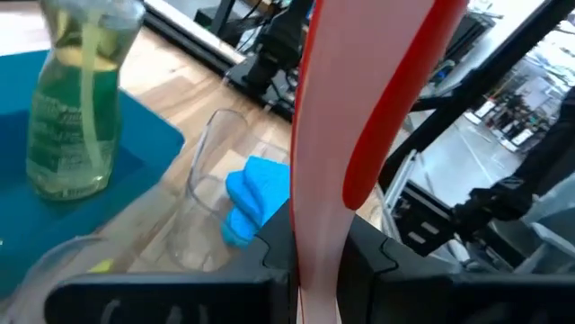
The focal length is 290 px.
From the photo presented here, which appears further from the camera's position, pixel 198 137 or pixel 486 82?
pixel 486 82

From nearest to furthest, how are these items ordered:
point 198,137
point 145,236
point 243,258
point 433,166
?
point 243,258
point 145,236
point 198,137
point 433,166

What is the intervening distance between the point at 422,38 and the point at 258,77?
604 mm

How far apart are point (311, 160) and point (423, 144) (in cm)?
62.4

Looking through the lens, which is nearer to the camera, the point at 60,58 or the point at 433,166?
the point at 60,58

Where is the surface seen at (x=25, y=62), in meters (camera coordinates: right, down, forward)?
(-0.282, -0.109, 0.308)

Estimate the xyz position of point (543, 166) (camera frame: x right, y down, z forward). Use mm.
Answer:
(501, 4, 568)

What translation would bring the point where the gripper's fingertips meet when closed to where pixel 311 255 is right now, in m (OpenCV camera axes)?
(-0.004, 0.005, -0.032)

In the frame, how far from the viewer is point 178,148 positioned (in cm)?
33.7

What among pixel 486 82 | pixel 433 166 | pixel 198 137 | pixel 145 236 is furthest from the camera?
pixel 433 166

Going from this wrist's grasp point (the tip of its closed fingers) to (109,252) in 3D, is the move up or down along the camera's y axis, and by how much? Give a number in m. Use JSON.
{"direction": "down", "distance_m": 0.065}

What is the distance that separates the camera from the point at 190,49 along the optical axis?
2.086ft

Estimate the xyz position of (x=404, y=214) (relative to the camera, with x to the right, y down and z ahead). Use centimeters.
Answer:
(28.1, 12.2, 70.8)

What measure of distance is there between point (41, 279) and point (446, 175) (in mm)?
4144

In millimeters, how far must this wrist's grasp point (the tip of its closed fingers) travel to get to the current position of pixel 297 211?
38

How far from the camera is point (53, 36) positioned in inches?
7.92

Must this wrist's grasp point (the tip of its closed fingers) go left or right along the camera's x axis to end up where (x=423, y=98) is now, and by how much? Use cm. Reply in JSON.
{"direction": "right", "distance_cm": 25.7}

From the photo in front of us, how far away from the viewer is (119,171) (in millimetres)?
341

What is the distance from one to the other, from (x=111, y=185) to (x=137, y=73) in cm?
25.4

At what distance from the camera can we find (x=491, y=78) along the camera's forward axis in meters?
0.526

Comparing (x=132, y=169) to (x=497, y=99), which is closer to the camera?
(x=132, y=169)

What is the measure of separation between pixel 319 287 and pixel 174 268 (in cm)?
26.0

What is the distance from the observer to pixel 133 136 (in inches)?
14.14

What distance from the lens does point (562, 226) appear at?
4.579 ft

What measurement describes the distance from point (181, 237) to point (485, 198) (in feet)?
2.158

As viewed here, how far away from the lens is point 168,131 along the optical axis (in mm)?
346

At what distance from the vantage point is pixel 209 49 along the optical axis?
2.219 ft
